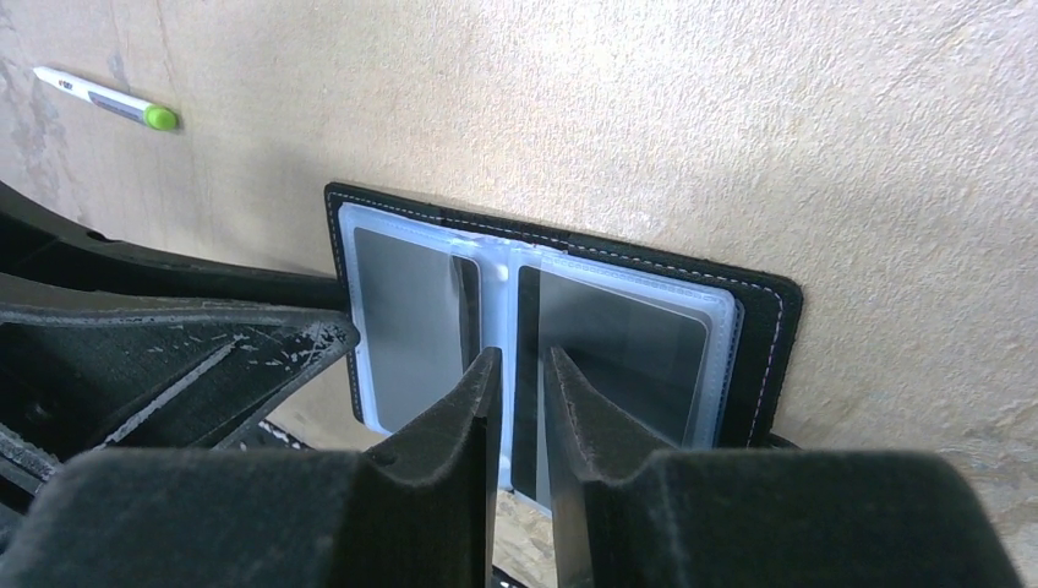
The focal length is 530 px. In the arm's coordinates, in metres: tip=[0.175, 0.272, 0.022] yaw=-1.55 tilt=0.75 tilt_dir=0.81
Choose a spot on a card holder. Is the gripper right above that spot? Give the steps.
Card holder: at (672, 325)
Going straight down, the gripper lands at: (550, 337)
Gap right in the picture: about 0.038 m
Gap up in the picture: about 0.015 m
Picture right, in the arm's axes = (cos(yaw), sin(yaw)) = (cos(-1.55), sin(-1.55)) = (0.021, -1.000)
Picture up, in the arm's axes = (-sin(yaw), cos(yaw)) = (1.000, 0.021)
Move = gap right * picture right + gap up * picture up = 0.038 * (0.021, -1.000) + 0.015 * (1.000, 0.021) = (0.016, -0.038) m
Target = tip + move = (0.175, 0.272) + (0.016, -0.038) = (0.191, 0.234) m
Distance to move = sqrt(0.016^2 + (-0.038)^2) = 0.041 m
Lined up (within 0.02 m)? 0.041 >= 0.02, so no
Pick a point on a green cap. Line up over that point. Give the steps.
Green cap: at (160, 116)
Going straight down, the gripper lands at: (550, 337)
Gap right in the picture: about -0.190 m
Gap up in the picture: about 0.059 m
Picture right, in the arm's axes = (cos(yaw), sin(yaw)) = (cos(-1.55), sin(-1.55)) = (0.021, -1.000)
Picture up, in the arm's axes = (-sin(yaw), cos(yaw)) = (1.000, 0.021)
Move = gap right * picture right + gap up * picture up = -0.190 * (0.021, -1.000) + 0.059 * (1.000, 0.021) = (0.055, 0.191) m
Target = tip + move = (0.175, 0.272) + (0.055, 0.191) = (0.230, 0.463) m
Distance to move = sqrt(0.055^2 + 0.191^2) = 0.199 m
Already lined up (within 0.02 m)? 0.199 >= 0.02, so no
